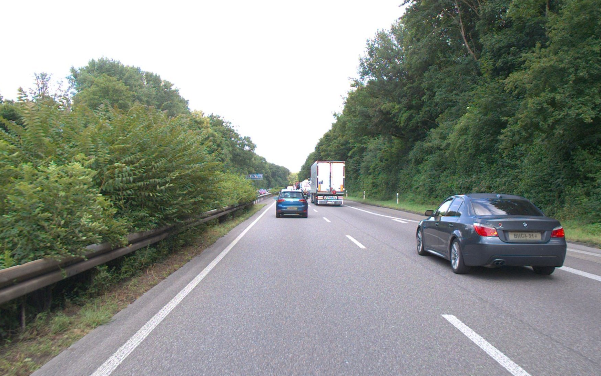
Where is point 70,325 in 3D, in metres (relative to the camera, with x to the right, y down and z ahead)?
(-2.47, 1.41, 5.99)

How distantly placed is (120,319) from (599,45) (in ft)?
64.0

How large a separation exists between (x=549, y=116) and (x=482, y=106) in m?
10.4

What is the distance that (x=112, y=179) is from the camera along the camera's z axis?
30.8ft

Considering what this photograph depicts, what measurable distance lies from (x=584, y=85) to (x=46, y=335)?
2018 centimetres

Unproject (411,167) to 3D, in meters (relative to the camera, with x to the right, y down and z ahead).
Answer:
(10.89, -1.88, 54.48)

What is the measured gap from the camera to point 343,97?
58.4 metres

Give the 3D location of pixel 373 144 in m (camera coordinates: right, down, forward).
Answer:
(9.74, -5.54, 74.74)

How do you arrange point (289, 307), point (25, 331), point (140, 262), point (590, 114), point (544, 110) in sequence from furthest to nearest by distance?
1. point (544, 110)
2. point (590, 114)
3. point (140, 262)
4. point (289, 307)
5. point (25, 331)

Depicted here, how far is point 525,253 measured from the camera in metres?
8.53

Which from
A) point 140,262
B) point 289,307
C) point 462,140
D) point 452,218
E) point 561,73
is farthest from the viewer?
point 462,140

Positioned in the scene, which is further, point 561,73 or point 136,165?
point 561,73

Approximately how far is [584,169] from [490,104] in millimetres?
10435

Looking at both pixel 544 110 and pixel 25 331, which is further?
pixel 544 110

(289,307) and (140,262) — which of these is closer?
(289,307)

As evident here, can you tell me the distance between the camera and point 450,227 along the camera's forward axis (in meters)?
11.0

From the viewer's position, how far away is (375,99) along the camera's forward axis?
5719 centimetres

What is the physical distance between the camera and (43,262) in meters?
5.85

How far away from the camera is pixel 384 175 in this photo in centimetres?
6402

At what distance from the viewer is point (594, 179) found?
22.4 m

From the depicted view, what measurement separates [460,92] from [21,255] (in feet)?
116

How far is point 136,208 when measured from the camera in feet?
32.4

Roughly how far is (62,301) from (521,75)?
20.2 m
